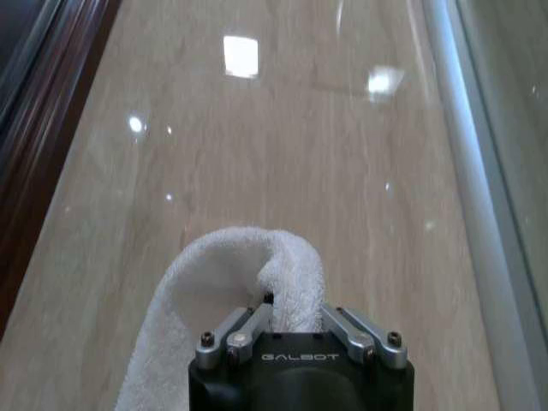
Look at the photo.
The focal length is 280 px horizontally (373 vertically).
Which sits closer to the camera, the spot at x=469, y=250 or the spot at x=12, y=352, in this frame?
The spot at x=12, y=352.

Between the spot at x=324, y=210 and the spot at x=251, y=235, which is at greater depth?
The spot at x=324, y=210.

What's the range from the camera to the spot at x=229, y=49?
40.7 centimeters.

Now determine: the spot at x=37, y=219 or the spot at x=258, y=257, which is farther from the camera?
The spot at x=37, y=219.

